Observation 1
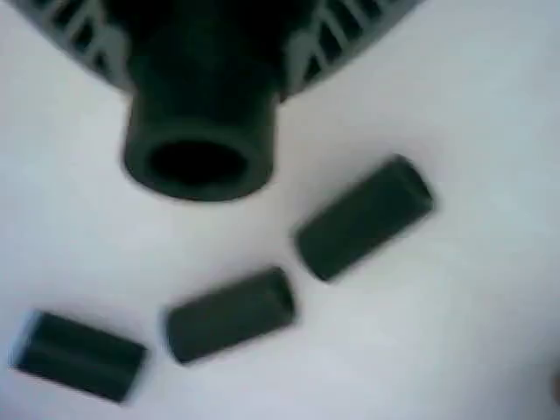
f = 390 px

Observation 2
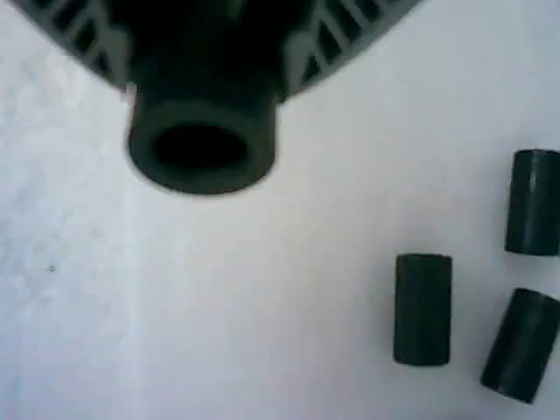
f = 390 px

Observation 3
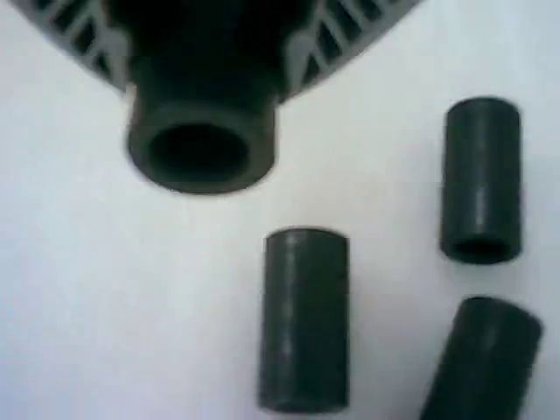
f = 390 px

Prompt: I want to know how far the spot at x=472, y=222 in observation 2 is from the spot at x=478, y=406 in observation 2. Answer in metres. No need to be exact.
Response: 0.12

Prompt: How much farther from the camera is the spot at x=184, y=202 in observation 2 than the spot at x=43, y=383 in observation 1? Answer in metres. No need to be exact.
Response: 0.11

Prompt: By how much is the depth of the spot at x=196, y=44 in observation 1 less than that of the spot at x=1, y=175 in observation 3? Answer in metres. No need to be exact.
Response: 0.16

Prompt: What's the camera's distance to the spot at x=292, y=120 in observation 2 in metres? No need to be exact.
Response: 0.28

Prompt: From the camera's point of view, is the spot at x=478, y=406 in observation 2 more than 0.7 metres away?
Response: Nope

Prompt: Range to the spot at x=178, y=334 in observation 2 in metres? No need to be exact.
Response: 0.29

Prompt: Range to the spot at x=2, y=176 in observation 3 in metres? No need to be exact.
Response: 0.22

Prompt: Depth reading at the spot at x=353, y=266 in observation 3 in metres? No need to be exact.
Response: 0.22

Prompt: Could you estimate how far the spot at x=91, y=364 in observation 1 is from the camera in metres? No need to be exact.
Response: 0.19

